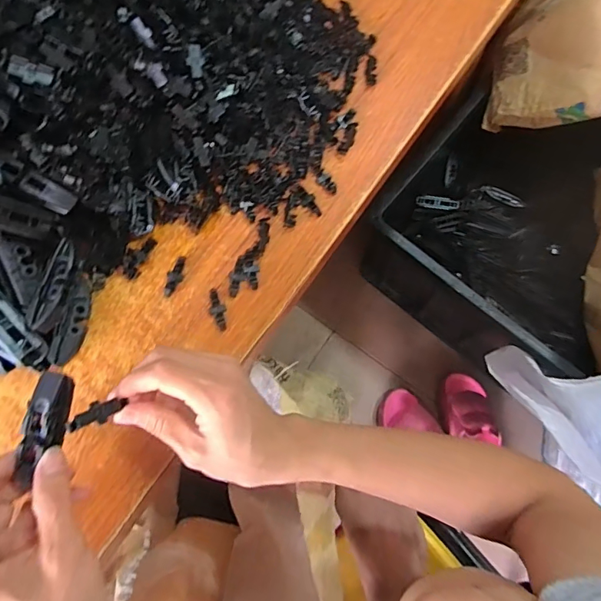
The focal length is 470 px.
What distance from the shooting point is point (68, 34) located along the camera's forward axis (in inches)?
13.30

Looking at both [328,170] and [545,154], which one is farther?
[545,154]

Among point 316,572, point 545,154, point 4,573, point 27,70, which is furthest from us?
point 545,154

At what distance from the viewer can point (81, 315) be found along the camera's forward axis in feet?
1.29

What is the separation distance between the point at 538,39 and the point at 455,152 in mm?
224

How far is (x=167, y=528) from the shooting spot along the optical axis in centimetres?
74.6

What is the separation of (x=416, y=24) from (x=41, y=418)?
47.6cm

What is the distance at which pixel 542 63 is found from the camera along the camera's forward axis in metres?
0.66

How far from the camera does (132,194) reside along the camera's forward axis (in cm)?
39.9

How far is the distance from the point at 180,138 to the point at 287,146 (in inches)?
3.71

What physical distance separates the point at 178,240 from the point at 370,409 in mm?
634

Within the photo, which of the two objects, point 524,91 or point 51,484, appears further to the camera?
point 524,91

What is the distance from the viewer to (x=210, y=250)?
0.41m

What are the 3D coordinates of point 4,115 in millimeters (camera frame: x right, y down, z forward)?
(-208, -133, 327)

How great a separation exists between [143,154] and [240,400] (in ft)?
0.75

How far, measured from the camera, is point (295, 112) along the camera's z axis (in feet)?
1.38

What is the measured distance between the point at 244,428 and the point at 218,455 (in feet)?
0.07

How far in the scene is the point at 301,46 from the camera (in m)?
0.43

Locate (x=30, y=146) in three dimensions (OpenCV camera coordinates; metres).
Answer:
(-0.194, -0.114, 0.336)

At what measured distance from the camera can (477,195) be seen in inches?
31.42

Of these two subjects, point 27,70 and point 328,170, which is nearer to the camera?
point 27,70

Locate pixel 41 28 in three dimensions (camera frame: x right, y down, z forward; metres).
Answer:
(-0.185, -0.197, 0.322)

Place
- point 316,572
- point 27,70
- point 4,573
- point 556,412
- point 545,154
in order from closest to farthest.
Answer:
point 4,573 < point 27,70 < point 316,572 < point 556,412 < point 545,154
